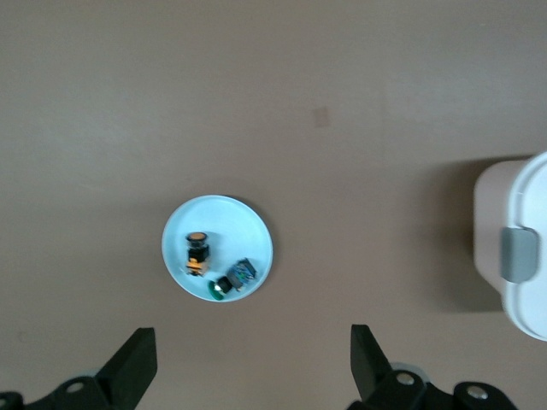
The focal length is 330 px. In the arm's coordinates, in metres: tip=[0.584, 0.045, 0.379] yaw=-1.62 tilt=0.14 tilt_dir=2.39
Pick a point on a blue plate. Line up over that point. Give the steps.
Blue plate: pixel (238, 234)
Where the gripper would land: (290, 201)
Gap right in the image ≈ -0.089 m
Gap up in the image ≈ -0.055 m
Image right, in the arm's axes = (cos(yaw), sin(yaw)) = (cos(-1.62), sin(-1.62)) = (-0.049, -0.999)
Image up, in the arm's axes = (-sin(yaw), cos(yaw)) = (0.999, -0.049)
Move = gap right × image right + gap up × image up = -0.089 × (-0.049, -0.999) + (-0.055) × (0.999, -0.049) = (-0.051, 0.092) m
Goal = tip + move = (0.584, 0.045) + (-0.051, 0.092) = (0.533, 0.137) m
Distance to move = √((-0.051)² + 0.092²) = 0.105 m
Lined up before the move (within 0.02 m)? 0.105 ≥ 0.02, so no
